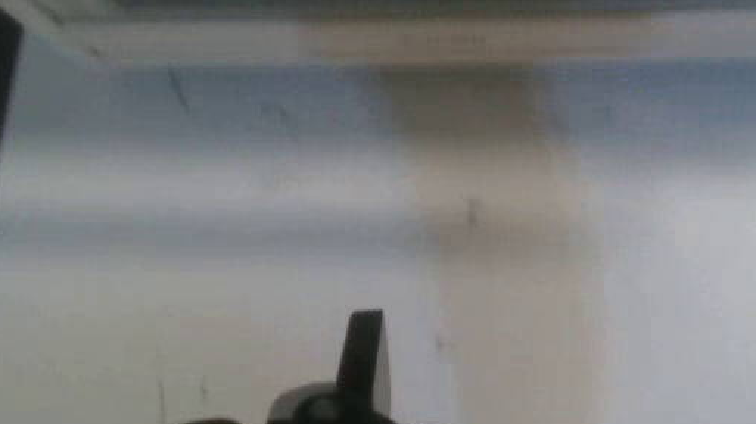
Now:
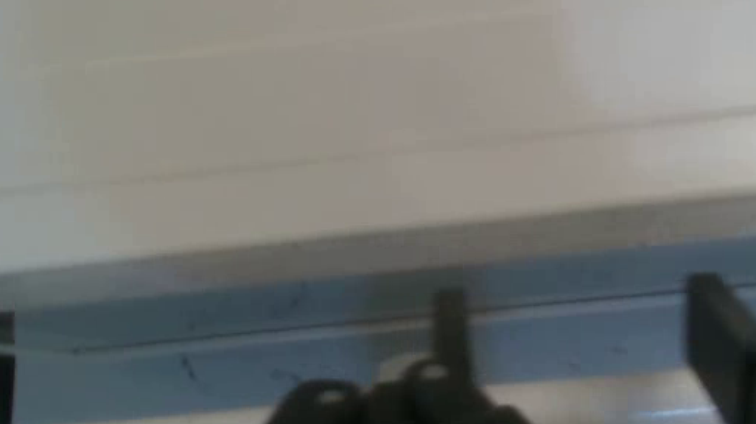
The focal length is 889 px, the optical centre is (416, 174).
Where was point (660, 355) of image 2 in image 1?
[653, 122]
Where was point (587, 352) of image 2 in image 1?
[577, 114]
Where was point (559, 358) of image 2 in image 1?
[548, 117]
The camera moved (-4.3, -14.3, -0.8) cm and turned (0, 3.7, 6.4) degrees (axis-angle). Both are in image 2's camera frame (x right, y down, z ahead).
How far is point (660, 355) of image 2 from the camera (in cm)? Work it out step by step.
Same point in image 1: (653, 122)
Lens distortion: small
With the camera's turn undone = (653, 122) rotated by (0, -3.7, -6.4) degrees = (585, 100)
Shift in y = 100 - 355 = -255 px
Pixels from centre = 100 - 174 = -74 px
Depth = (focal length * move down - pixels from centre * move ahead) / shift = (889 * (-14.3) - (-74) * (-0.8)) / (-255) = (-12712.7 - 59.2) / (-255) = -12771.9 / (-255) = 50.1 cm
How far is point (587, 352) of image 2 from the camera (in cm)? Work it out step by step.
Same point in image 1: (577, 114)
Lens distortion: small
With the camera's turn undone = (577, 114) rotated by (0, -3.7, -6.4) degrees = (511, 100)
Shift in y = 100 - 352 = -252 px
Pixels from centre = 100 - 174 = -74 px
Depth = (focal length * move down - pixels from centre * move ahead) / shift = (889 * (-14.3) - (-74) * (-0.8)) / (-252) = (-12712.7 - 59.2) / (-252) = -12771.9 / (-252) = 50.7 cm
